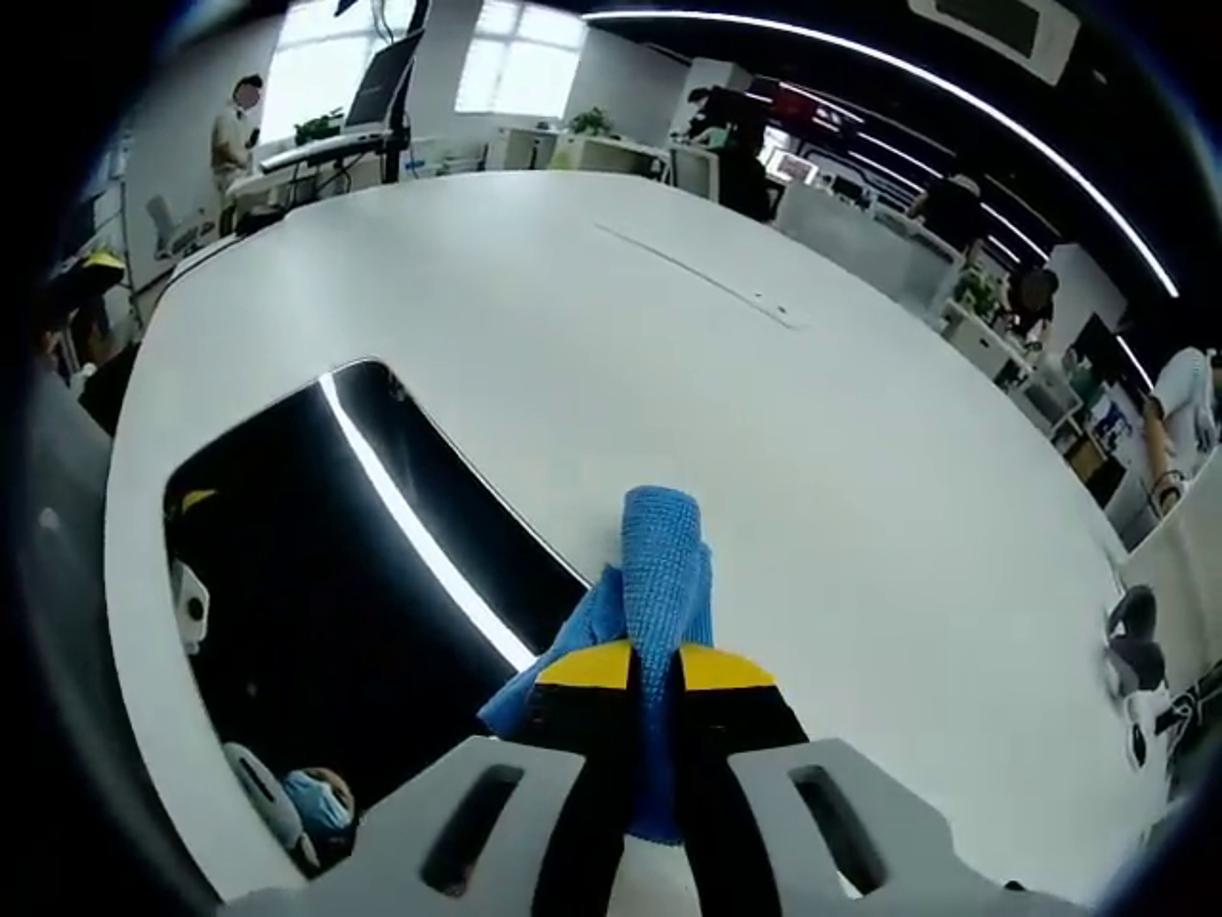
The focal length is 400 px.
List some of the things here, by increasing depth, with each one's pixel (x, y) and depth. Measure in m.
1. white desk: [898, 256], 0.853 m
2. white office chair: [695, 170], 1.530 m
3. white desk: [590, 153], 2.976 m
4. green potted plant: [592, 121], 3.075 m
5. white desk: [510, 148], 3.371 m
6. black computer monitor: [841, 186], 4.198 m

